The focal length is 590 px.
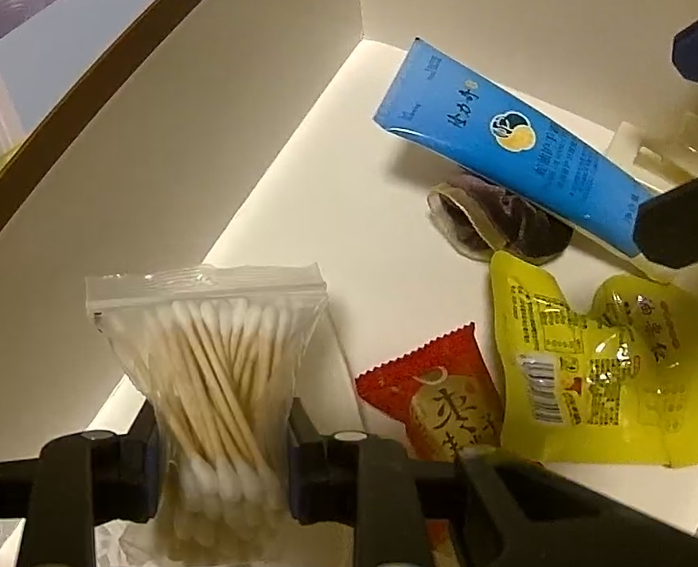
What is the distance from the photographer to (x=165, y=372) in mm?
145

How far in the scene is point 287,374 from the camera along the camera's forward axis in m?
0.152

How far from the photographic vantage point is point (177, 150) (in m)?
0.198

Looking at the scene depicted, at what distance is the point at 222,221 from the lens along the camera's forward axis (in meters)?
0.248

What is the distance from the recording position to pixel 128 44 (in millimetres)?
156

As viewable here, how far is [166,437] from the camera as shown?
12.9 centimetres

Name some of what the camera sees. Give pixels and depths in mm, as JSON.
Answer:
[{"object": "red snack packet", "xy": [437, 396], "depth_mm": 198}]

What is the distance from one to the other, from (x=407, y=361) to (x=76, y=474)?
140mm

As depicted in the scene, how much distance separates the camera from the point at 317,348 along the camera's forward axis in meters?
0.219

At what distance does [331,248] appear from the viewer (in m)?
0.249

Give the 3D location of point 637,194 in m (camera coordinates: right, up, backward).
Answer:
(0.116, 0.033, -0.213)

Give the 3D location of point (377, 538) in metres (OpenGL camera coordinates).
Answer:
(0.005, -0.032, -0.071)

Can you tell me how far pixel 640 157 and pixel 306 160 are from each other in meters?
0.151

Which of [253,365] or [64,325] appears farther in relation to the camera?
[64,325]

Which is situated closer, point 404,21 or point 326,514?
point 326,514

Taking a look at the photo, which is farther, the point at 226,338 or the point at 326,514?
the point at 226,338

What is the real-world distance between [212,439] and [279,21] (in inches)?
6.59

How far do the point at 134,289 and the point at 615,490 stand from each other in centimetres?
18.6
